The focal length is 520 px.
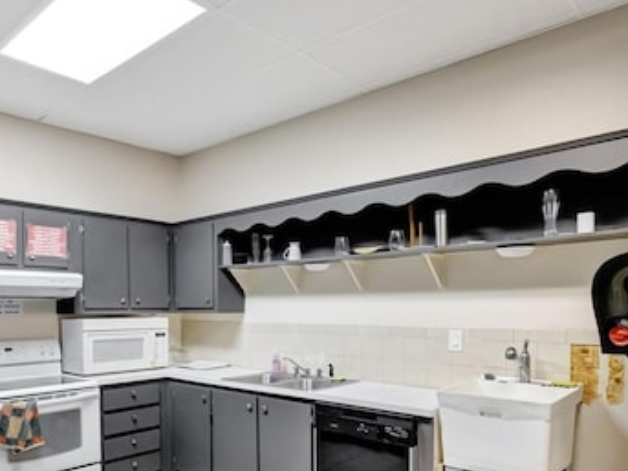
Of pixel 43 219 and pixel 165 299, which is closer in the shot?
pixel 43 219

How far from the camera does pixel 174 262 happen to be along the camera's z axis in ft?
14.7

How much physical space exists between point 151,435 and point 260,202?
202 centimetres

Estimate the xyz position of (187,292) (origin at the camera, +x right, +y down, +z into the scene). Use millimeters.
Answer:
(-1101, 497, 4329)

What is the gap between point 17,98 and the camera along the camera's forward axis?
3.41 m

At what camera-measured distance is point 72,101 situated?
352 centimetres

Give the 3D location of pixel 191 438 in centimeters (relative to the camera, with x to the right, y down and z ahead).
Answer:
(-91, 151, 361)

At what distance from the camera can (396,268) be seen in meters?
3.46

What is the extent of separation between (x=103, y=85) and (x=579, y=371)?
3.21 m

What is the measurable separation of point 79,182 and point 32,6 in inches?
73.5

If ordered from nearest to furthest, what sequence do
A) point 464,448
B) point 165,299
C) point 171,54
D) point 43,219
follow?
point 464,448 < point 171,54 < point 43,219 < point 165,299

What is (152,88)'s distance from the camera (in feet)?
11.1

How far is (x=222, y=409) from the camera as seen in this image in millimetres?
3435

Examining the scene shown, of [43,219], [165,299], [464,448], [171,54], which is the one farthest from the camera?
[165,299]

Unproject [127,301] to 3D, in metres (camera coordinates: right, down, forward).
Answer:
(-1.54, 0.54, 4.05)

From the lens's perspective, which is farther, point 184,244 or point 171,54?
point 184,244

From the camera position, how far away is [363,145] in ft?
12.0

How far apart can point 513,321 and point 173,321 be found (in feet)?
10.0

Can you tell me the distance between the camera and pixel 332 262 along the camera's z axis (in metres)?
3.67

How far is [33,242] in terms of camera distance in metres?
3.55

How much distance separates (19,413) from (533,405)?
9.29ft

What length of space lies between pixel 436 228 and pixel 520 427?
1.20 metres

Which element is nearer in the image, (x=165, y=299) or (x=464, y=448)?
(x=464, y=448)
